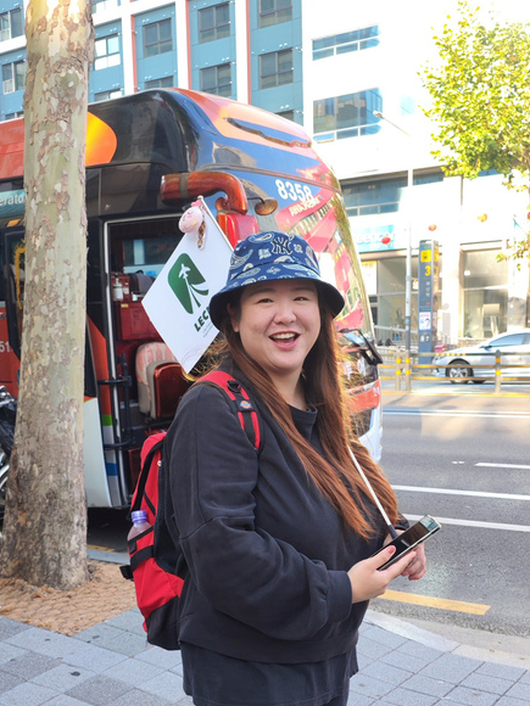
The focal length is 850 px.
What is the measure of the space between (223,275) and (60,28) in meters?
3.28

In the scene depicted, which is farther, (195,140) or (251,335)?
(195,140)

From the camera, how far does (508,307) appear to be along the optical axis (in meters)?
35.5

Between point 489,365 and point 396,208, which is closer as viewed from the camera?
point 489,365

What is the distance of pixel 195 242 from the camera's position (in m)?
2.89

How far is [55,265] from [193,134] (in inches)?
71.4

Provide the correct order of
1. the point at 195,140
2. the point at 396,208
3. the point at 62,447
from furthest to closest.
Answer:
the point at 396,208 → the point at 195,140 → the point at 62,447

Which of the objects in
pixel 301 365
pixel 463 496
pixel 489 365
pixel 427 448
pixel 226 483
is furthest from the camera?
pixel 489 365

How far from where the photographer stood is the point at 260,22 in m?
38.9

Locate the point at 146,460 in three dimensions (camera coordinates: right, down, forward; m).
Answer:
(-0.30, 0.27, 2.13)

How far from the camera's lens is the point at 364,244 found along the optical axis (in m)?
38.4

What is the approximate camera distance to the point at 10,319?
7.75 meters

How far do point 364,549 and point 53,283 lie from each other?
374cm

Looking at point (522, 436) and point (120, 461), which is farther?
point (522, 436)

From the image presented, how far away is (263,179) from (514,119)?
2117 centimetres

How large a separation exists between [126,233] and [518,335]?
1823 cm

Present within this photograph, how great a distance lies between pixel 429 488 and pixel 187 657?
25.4 ft

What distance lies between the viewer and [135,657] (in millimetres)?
4222

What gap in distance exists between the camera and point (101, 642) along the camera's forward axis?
444 centimetres

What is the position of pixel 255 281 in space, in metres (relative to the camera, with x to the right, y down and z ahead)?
(-0.02, -0.16, 1.92)

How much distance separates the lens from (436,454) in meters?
11.3

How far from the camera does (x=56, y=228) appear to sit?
5301mm

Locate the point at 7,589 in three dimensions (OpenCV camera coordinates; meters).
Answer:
(-1.62, 1.49, 5.22)
